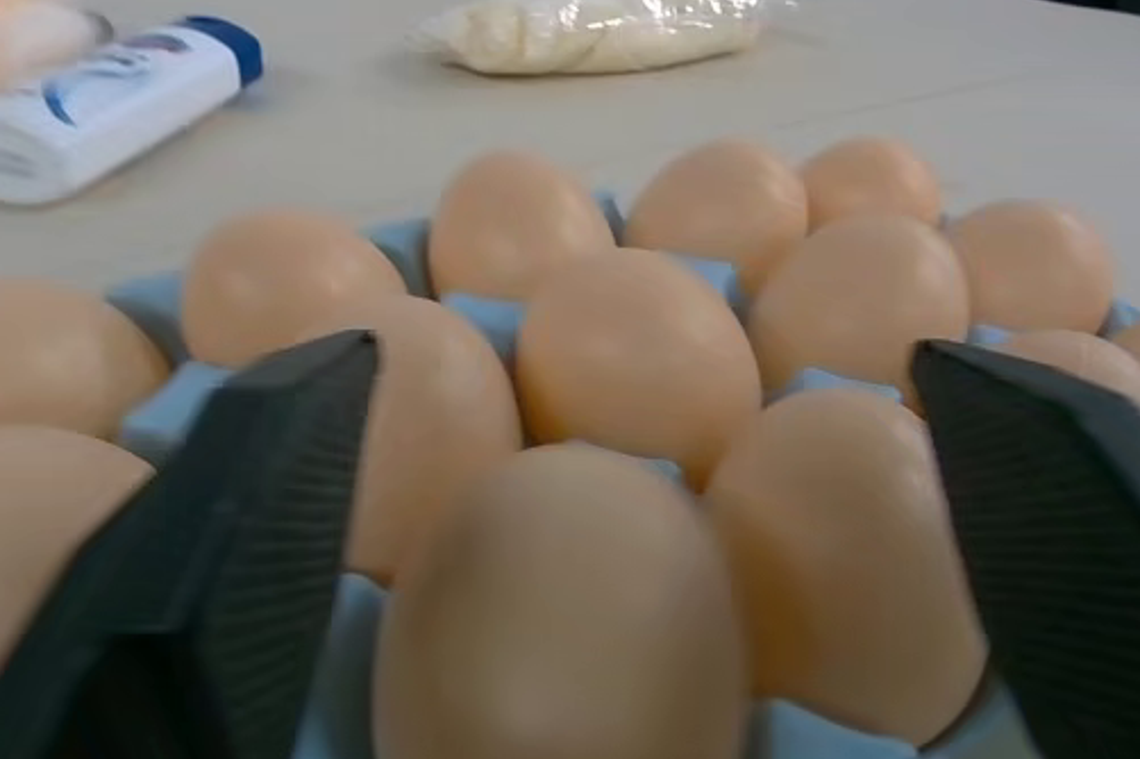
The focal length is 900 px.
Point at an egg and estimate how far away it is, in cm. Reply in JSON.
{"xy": [564, 660], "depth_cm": 8.9}
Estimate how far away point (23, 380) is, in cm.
14.1
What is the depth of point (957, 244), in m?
0.197
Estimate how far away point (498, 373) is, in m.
0.149
